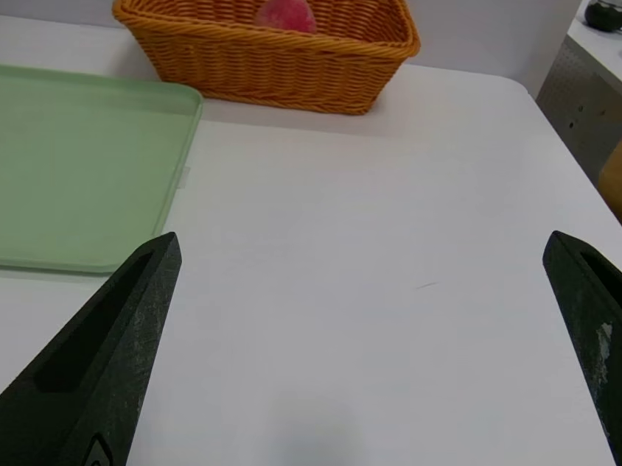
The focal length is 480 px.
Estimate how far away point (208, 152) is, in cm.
44.1
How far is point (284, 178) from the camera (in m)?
0.43
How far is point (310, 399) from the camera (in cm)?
27.7
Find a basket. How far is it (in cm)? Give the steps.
Location: (286, 67)
Opposite edges: (147, 57), (410, 57)
Size in the image = 410 - 147 = 263 px
Actual size ≈ 25.9 cm
Depth = focal length · actual size / size in the image = 480 · 25.9 / 263 = 47.3 cm
